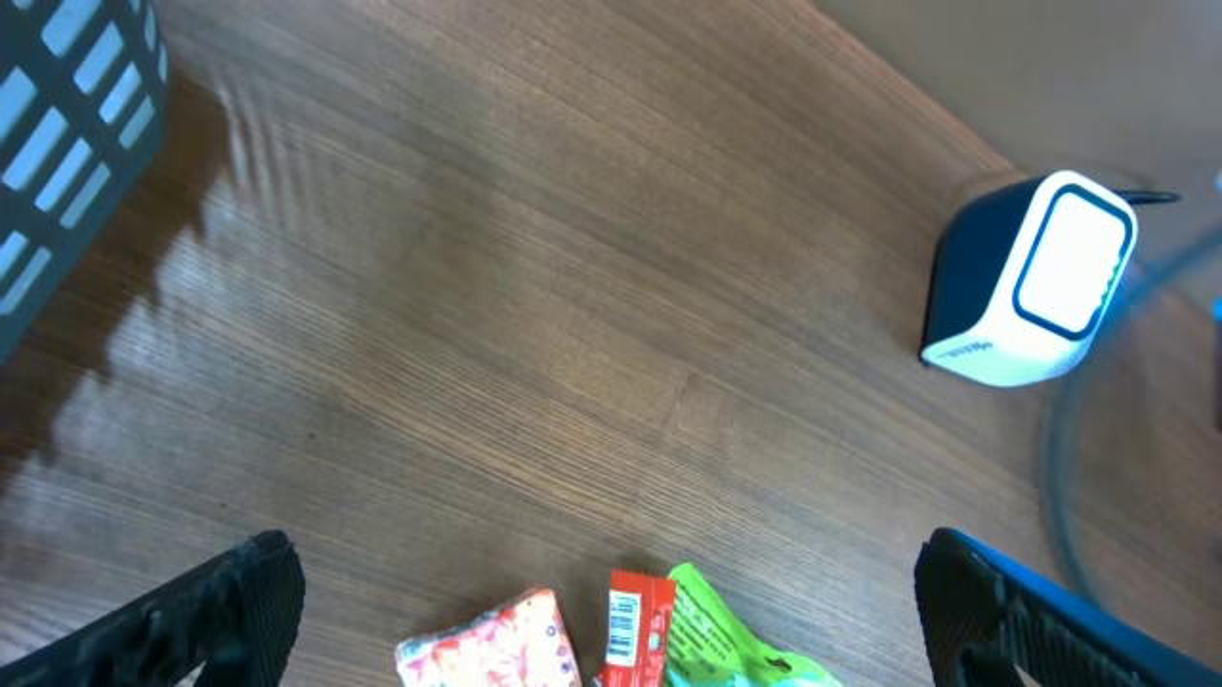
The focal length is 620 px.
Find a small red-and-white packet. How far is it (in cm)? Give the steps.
Location: (642, 592)
Edge pixels: (609, 628), (666, 634)
Span in the image = sqrt((666 - 609)^2 + (634 - 628)^2) = 57 px
Physical span ≈ 2.9 cm
Distance = focal length * physical span / span in the image = 620 * 2.9 / 57 = 31.5 cm
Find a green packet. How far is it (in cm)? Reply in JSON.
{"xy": [718, 657], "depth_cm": 32.1}
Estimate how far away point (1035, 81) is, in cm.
42.0
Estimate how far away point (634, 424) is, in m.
0.34
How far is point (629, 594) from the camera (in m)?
0.31
